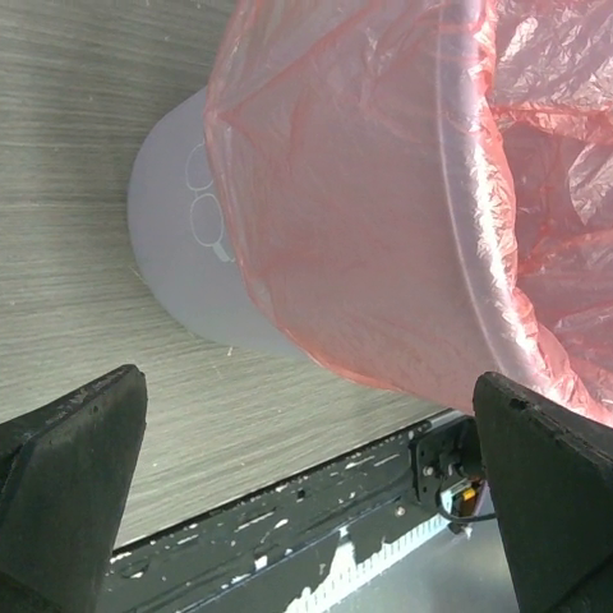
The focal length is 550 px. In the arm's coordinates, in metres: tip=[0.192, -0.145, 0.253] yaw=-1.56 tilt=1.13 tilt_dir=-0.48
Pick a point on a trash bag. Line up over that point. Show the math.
Trash bag: at (443, 141)
Going straight down, the gripper lands at: (22, 356)
Gap right in the image ≈ 0.033 m
Gap up in the image ≈ 0.068 m
Image right, in the arm's axes = (cos(yaw), sin(yaw)) = (cos(-1.56), sin(-1.56)) = (0.011, -1.000)
Image up, in the arm's axes = (-sin(yaw), cos(yaw)) = (1.000, 0.011)
Move = gap right × image right + gap up × image up = 0.033 × (0.011, -1.000) + 0.068 × (1.000, 0.011) = (0.068, -0.032) m
Target = tip + move = (0.192, -0.145) + (0.068, -0.032) = (0.260, -0.177) m
Distance to move = √(0.068² + (-0.032)²) = 0.075 m
Lined up before the move (within 0.02 m)? 0.075 ≥ 0.02, so no
